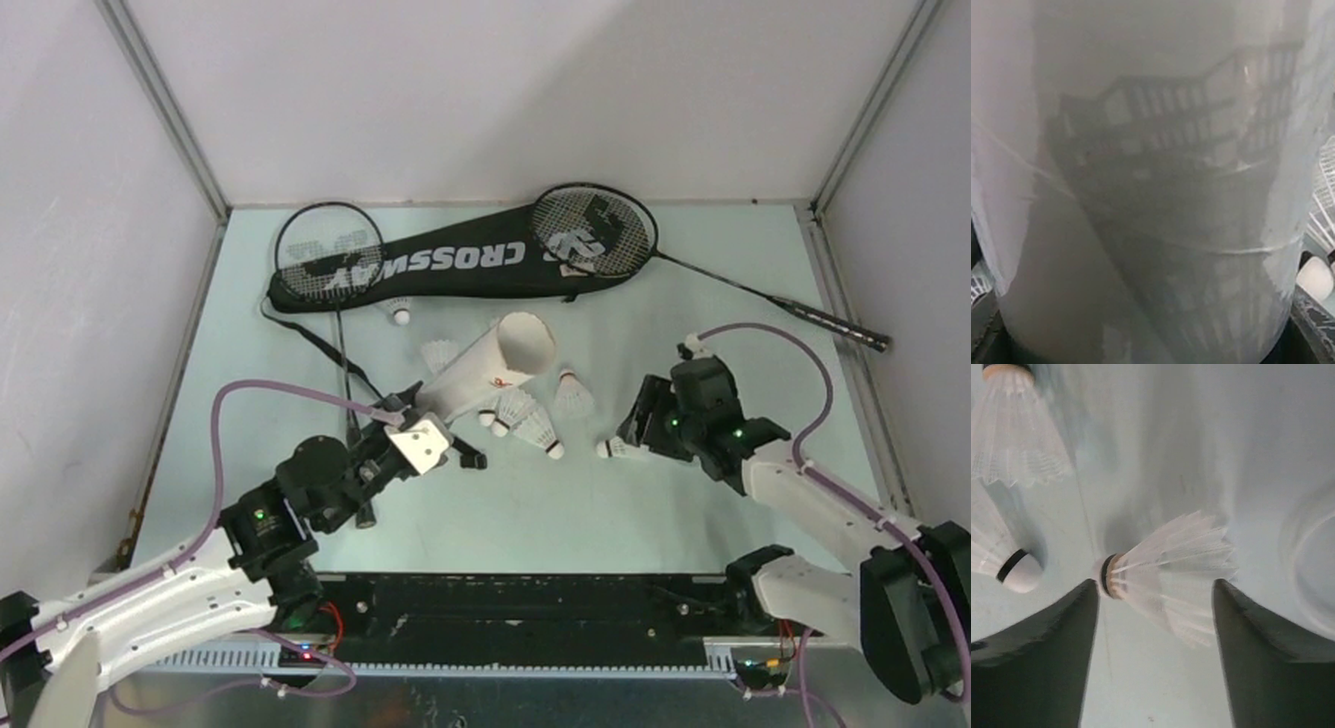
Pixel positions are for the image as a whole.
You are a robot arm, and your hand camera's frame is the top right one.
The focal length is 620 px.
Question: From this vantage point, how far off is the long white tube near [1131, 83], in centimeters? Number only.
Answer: 6.6

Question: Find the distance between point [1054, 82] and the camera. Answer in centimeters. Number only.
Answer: 6.6

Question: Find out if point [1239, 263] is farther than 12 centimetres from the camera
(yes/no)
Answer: No

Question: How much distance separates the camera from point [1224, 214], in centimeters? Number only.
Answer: 7.8

